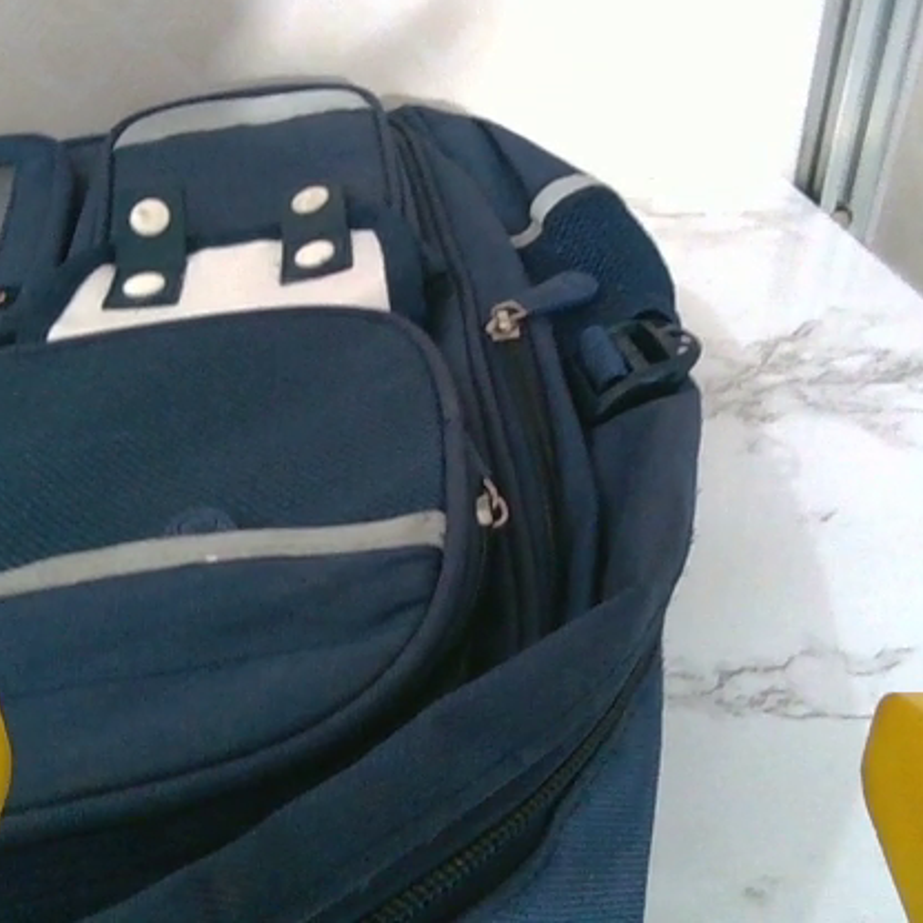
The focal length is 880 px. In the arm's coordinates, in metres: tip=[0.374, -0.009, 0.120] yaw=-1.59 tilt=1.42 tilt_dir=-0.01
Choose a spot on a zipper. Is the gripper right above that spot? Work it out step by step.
Zipper: pixel (502, 846)
Spot straight below the gripper: (453, 913)
Gap right in the picture ≈ 0.008 m
Gap up in the picture ≈ 0.011 m
Picture right, in the arm's axes = (cos(yaw), sin(yaw)) = (cos(-1.59), sin(-1.59)) = (-0.019, -1.000)
Picture up, in the arm's axes = (-sin(yaw), cos(yaw)) = (1.000, -0.019)
Move = gap right * picture right + gap up * picture up = 0.008 * (-0.019, -1.000) + 0.011 * (1.000, -0.019) = (0.011, -0.008) m
Target = tip + move = (0.374, -0.009) + (0.011, -0.008) = (0.385, -0.017) m
Distance to move = sqrt(0.011^2 + (-0.008)^2) = 0.014 m
Lined up (within 0.02 m)? 0.014 < 0.02, so yes
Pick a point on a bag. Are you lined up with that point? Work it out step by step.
Bag: pixel (249, 429)
Spot straight below the gripper: (453, 913)
Gap right in the picture ≈ -0.048 m
Gap up in the picture ≈ 0.115 m
Picture right, in the arm's axes = (cos(yaw), sin(yaw)) = (cos(-1.59), sin(-1.59)) = (-0.019, -1.000)
Picture up, in the arm's axes = (-sin(yaw), cos(yaw)) = (1.000, -0.019)
Move = gap right * picture right + gap up * picture up = -0.048 * (-0.019, -1.000) + 0.115 * (1.000, -0.019) = (0.116, 0.046) m
Target = tip + move = (0.374, -0.009) + (0.116, 0.046) = (0.490, 0.037) m
Distance to move = sqrt(0.116^2 + 0.046^2) = 0.125 m
Lined up (within 0.02 m)? 0.125 >= 0.02, so no
